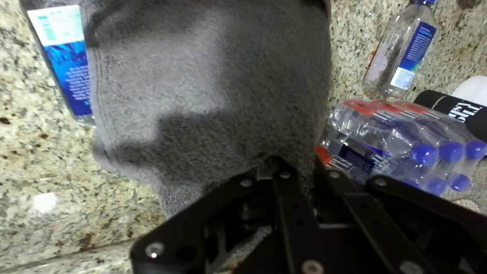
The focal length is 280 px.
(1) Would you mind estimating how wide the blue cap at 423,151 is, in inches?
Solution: Approximately 1.5 inches.
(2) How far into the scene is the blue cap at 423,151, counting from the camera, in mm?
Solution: Roughly 393 millimeters.
